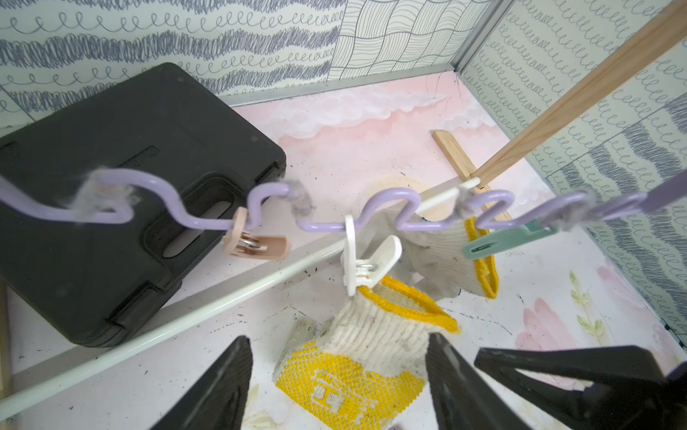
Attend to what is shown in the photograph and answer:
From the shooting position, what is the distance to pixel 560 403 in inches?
6.29

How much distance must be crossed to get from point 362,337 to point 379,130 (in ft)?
1.142

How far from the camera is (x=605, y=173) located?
49.6cm

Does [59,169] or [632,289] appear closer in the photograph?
[59,169]

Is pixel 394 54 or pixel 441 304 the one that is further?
pixel 394 54

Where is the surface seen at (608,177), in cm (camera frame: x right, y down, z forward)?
(52.2, -6.9, 49.6)

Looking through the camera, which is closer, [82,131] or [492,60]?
[82,131]

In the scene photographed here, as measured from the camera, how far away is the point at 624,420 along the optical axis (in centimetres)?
14.1

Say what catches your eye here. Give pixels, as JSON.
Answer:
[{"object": "hanger", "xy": [400, 193]}]

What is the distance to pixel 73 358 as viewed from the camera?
0.690 feet

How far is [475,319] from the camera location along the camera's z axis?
0.340 m

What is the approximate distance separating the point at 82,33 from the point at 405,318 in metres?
0.400

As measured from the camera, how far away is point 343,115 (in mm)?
427

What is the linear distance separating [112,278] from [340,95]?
395 millimetres

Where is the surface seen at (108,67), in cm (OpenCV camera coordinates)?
(-27.6, -16.3, 28.2)

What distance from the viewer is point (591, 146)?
0.499 metres

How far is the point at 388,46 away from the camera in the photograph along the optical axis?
482mm

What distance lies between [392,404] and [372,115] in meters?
0.398
